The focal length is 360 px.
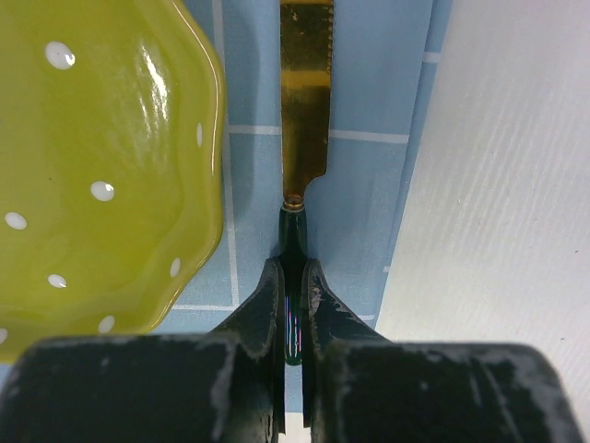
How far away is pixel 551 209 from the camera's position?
139 millimetres

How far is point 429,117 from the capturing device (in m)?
0.122

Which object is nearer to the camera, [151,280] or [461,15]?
[461,15]

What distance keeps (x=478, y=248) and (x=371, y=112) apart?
0.075m

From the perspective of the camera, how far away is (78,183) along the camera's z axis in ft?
0.406

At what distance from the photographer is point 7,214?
129mm

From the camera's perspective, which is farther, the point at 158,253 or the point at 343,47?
the point at 158,253

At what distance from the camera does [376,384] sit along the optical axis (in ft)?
0.110

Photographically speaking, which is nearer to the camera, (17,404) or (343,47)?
(17,404)

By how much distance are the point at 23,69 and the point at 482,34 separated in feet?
0.455

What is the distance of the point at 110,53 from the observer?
0.340 ft

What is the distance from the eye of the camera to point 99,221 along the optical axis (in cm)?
13.1

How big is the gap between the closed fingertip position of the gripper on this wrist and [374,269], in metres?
0.034

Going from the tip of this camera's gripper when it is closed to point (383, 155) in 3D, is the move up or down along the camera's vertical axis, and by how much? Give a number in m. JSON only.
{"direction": "up", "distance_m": 0.042}

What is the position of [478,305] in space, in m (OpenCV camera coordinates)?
(0.081, 0.039, 0.163)

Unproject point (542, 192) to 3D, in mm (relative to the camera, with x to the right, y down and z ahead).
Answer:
(92, -11, 136)

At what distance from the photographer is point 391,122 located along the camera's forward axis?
0.122 meters

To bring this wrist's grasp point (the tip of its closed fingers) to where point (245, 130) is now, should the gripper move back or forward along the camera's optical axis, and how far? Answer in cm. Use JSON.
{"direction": "back", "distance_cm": 2.6}

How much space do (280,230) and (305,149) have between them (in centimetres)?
3.4

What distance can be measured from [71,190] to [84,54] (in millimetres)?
47

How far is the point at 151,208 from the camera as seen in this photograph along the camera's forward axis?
0.423 ft

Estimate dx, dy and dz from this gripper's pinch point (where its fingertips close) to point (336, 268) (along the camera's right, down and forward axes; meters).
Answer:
(0.017, 0.001, 0.002)

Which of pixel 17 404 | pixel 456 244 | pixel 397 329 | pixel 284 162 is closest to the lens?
pixel 17 404

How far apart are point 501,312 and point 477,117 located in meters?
0.095

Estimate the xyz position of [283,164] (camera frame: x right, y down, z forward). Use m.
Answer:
(-0.006, -0.019, 0.126)

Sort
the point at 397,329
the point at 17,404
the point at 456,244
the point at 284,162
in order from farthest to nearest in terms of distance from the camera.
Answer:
1. the point at 397,329
2. the point at 456,244
3. the point at 284,162
4. the point at 17,404

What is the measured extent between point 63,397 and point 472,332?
178 mm
